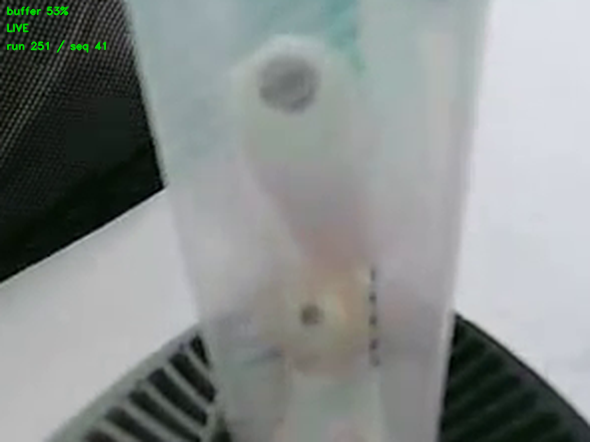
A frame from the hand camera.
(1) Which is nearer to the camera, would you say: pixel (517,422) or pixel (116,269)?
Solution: Pixel (517,422)
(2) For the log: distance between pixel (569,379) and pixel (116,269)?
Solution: 235 mm
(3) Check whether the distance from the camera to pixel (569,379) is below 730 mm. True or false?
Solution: True
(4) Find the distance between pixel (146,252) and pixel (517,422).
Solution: 336 mm
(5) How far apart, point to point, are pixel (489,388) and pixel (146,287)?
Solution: 302 mm
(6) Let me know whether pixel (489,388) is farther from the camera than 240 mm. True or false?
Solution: False
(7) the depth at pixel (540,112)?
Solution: 436 mm
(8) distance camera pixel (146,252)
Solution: 455 mm
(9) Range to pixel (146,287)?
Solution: 431 mm
